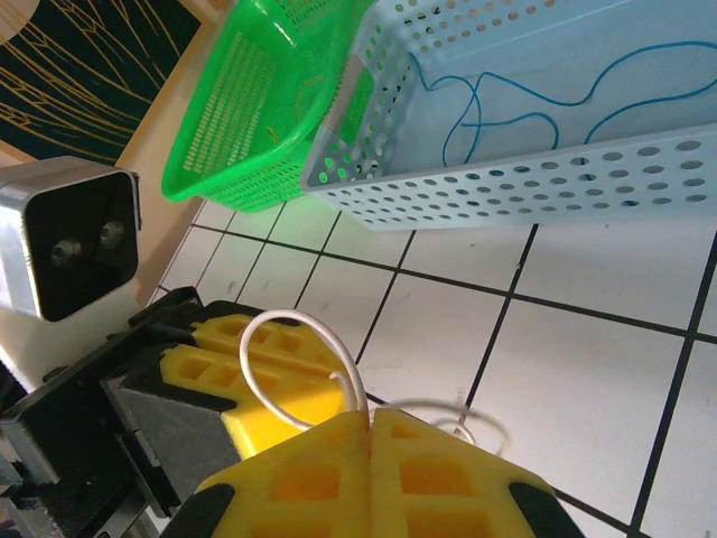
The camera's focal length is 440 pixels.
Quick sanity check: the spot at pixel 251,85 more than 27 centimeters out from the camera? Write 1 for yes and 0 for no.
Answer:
1
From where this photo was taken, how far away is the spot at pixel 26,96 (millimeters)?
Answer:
559 millimeters
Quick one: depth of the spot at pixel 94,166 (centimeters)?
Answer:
14.6 centimeters
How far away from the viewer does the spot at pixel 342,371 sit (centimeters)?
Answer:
14.3 centimeters
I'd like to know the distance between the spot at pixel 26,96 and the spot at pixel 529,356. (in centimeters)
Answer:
66.2 centimeters
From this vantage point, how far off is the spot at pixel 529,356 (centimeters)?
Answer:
26.8 centimeters
